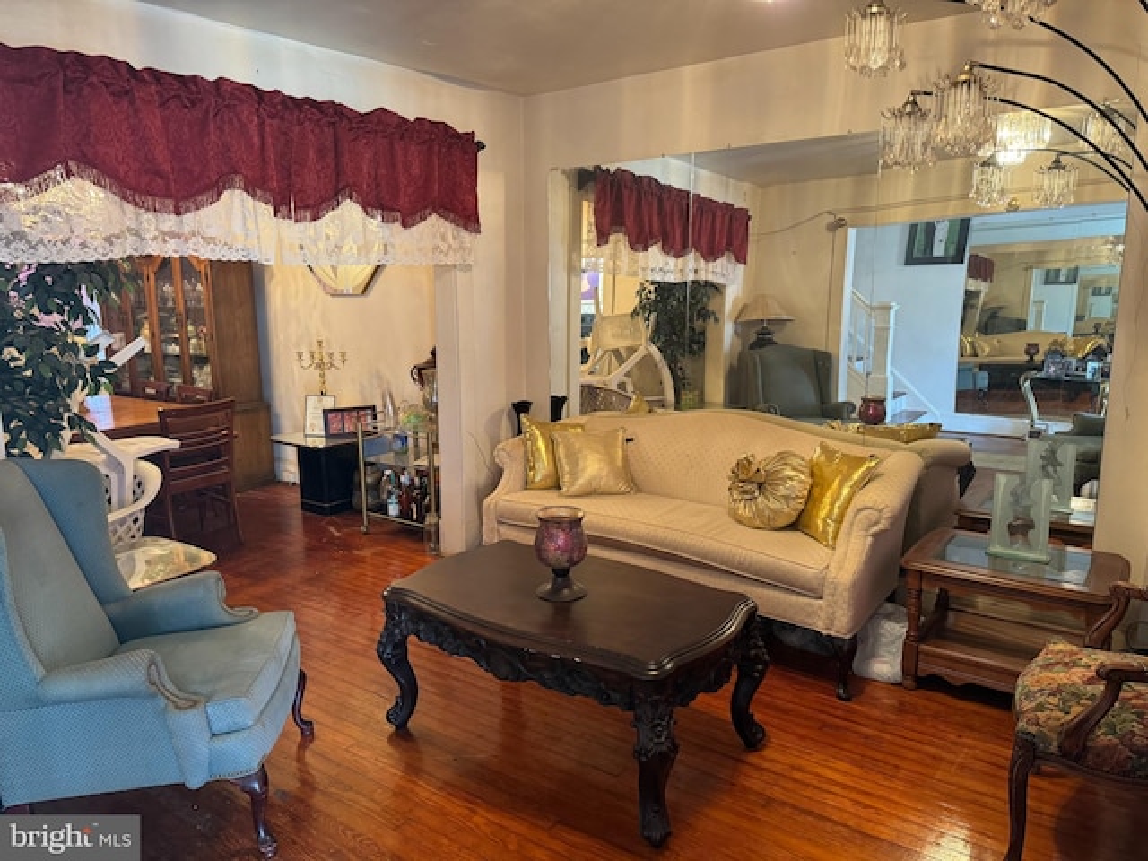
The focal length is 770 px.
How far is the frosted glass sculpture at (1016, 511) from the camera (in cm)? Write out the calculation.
Edges: (1020, 472), (1020, 561)
Actual size ≈ 33.9 cm
Size in pixels = 561 - 472 = 89 px
Distance = focal length · actual size / size in pixels = 770 · 33.9 / 89 = 293.3 cm
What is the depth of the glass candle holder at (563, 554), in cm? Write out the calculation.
Edges: (560, 506), (560, 602)
Actual size ≈ 31.0 cm
Size in pixels = 602 - 506 = 96 px
Distance = focal length · actual size / size in pixels = 770 · 31.0 / 96 = 248.6 cm
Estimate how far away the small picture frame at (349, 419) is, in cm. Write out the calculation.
Edges: (323, 422), (377, 419)
Actual size ≈ 37.7 cm
Size in pixels = √((377 - 323)² + (422 - 419)²) = 54 px
Distance = focal length · actual size / size in pixels = 770 · 37.7 / 54 = 537.6 cm
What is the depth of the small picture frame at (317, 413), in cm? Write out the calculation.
Edges: (319, 394), (319, 436)
Actual size ≈ 30.4 cm
Size in pixels = 436 - 394 = 42 px
Distance = focal length · actual size / size in pixels = 770 · 30.4 / 42 = 557.3 cm
